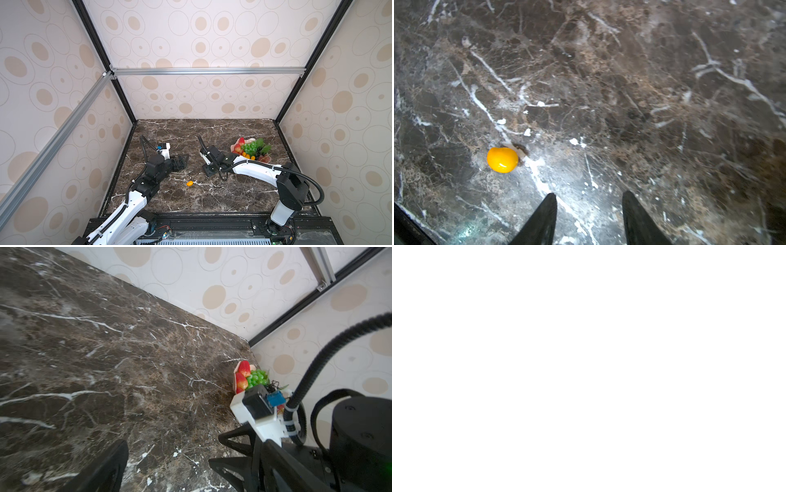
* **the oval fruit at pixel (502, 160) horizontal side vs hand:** Left
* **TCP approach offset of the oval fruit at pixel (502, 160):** 2.6 inches
